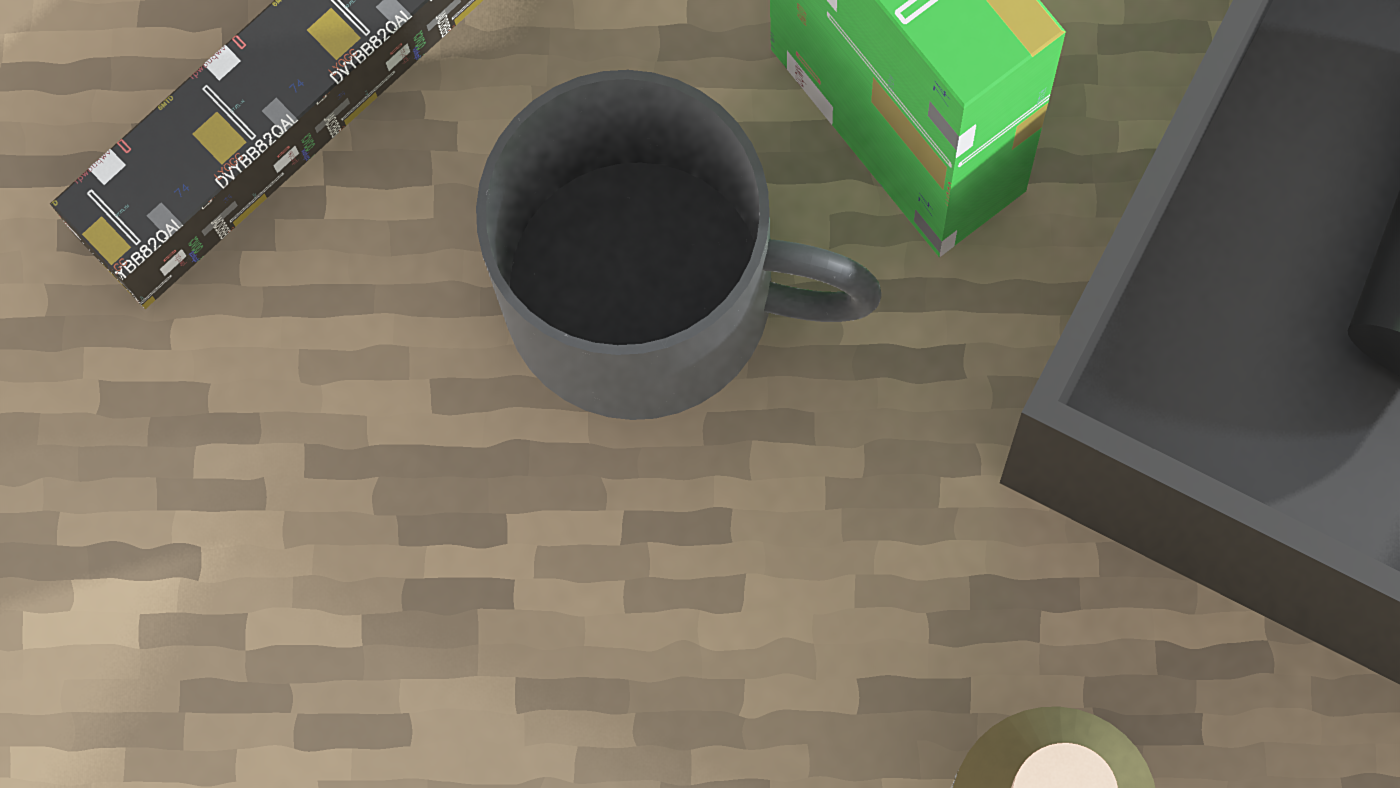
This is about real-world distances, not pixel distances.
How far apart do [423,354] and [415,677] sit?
4.25 inches

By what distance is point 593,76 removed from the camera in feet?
3.734

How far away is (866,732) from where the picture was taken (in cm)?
119.9

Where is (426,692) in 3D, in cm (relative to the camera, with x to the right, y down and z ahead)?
(-8.9, 9.7, 120.5)

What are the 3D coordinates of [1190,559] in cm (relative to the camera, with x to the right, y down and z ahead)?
(15.6, 5.3, 117.6)

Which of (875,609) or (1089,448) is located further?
(875,609)

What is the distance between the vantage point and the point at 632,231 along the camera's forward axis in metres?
1.230

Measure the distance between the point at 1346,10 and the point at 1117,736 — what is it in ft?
0.948

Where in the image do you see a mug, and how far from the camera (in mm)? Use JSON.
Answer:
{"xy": [642, 245], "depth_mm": 1229}

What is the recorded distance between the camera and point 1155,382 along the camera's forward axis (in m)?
1.217

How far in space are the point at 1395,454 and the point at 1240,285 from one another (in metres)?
0.075

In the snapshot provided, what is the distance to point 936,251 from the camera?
4.023 feet

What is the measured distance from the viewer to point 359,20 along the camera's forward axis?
1205 mm

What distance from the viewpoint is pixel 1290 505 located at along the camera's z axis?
47.54 inches

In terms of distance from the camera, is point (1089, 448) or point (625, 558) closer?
point (1089, 448)

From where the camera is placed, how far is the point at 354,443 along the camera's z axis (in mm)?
1222

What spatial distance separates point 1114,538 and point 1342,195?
0.139m
